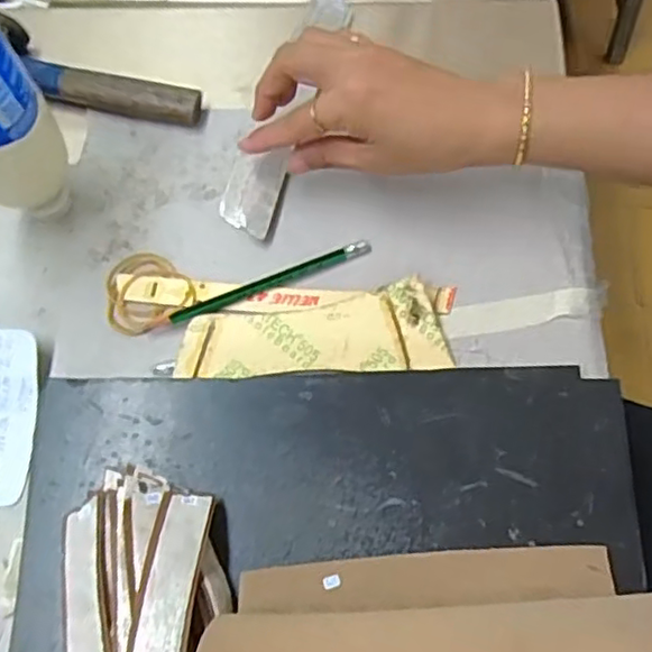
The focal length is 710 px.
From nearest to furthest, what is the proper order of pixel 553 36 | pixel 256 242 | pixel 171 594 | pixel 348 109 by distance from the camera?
pixel 171 594 → pixel 348 109 → pixel 256 242 → pixel 553 36

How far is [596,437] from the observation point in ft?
1.174

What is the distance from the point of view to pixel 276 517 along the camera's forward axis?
0.344 m

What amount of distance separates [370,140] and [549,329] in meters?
0.154

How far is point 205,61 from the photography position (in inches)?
20.58

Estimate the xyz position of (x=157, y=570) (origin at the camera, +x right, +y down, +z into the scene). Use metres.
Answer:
(-0.075, 0.108, 0.305)

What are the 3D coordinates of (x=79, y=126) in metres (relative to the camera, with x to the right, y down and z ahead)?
(-0.167, -0.134, 0.493)

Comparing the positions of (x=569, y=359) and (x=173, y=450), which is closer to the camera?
(x=173, y=450)

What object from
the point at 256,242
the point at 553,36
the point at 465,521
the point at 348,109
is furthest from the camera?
the point at 553,36

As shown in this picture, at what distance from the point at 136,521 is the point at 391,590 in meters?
0.121

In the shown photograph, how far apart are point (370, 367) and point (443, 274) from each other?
0.080 m

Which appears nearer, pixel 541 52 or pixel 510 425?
pixel 510 425

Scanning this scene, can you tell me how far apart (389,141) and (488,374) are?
5.55 inches

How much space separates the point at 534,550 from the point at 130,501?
192 millimetres

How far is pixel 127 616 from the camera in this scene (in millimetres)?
294

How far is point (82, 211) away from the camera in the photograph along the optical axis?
467 millimetres

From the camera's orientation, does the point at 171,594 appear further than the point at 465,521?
No

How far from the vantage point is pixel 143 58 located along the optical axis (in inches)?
20.57

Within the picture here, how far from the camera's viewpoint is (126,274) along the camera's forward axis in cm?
44.5

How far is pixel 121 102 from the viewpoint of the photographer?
48.8 cm

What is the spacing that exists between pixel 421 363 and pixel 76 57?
13.08 inches

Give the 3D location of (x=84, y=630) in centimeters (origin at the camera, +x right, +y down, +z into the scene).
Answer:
(-10.9, 13.7, 30.8)

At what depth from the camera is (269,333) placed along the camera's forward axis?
418 mm
